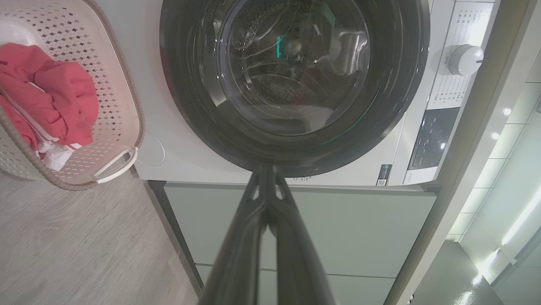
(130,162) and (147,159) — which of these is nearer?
(130,162)

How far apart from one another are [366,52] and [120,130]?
55.9 cm

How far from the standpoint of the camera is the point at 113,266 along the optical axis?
0.591 m

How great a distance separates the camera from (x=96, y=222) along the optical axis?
0.545 meters

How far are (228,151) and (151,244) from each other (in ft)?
1.702

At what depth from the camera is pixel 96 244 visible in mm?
540

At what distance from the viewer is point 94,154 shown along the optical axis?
1.468 feet

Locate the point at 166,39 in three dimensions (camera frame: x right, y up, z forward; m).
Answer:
(-0.199, 0.216, 0.416)

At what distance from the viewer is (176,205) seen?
2.361 ft

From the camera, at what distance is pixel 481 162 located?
1.624 ft

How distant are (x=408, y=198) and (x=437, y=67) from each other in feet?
1.140

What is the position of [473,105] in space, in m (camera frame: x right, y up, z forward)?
(0.463, 0.107, 0.469)

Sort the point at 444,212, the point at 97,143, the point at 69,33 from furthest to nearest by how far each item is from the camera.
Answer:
the point at 444,212
the point at 97,143
the point at 69,33

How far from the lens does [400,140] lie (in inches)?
19.66

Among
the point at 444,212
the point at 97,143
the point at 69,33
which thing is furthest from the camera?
the point at 444,212

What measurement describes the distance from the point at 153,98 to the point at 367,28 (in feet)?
1.603

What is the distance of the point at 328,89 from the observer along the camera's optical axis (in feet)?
1.542

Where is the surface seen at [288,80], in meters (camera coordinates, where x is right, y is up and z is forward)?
(0.041, 0.162, 0.492)

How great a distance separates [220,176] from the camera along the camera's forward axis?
0.615 meters

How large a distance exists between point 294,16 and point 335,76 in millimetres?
142

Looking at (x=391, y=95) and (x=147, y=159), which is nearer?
(x=391, y=95)

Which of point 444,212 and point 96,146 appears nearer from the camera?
point 96,146

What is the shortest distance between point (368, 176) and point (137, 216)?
0.717m
